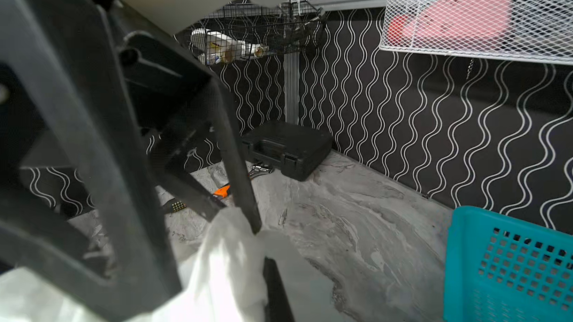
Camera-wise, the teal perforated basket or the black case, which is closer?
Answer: The teal perforated basket is closest.
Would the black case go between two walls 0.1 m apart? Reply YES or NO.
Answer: NO
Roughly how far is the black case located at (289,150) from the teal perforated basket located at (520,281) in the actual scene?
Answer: approx 0.464 m
